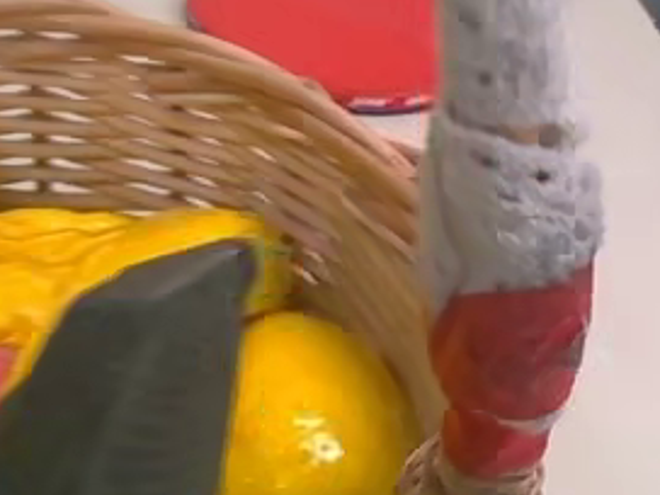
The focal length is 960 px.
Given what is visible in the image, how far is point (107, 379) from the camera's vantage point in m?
0.072

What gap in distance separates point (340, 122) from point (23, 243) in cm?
7.5

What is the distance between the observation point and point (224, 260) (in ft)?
0.318

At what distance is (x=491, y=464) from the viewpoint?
12.1 centimetres

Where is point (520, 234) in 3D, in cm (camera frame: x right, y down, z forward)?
(1.9, -0.1, 9.6)

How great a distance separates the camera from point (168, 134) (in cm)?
24.5

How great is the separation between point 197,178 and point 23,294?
0.180ft

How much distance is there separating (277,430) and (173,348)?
0.380ft

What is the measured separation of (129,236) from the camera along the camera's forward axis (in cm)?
22.7

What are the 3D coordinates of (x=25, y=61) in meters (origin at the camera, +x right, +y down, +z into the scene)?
(-0.071, -0.044, 0.239)

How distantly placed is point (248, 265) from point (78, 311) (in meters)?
0.025

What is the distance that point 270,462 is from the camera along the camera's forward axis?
18.9cm

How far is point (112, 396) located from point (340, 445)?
0.416 ft

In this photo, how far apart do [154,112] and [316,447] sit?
9.8cm

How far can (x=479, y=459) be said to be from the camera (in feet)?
0.397

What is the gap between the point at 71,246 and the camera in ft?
0.742

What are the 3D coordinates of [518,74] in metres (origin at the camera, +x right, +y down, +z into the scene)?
(0.018, -0.016, 0.088)

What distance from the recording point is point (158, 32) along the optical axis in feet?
0.764
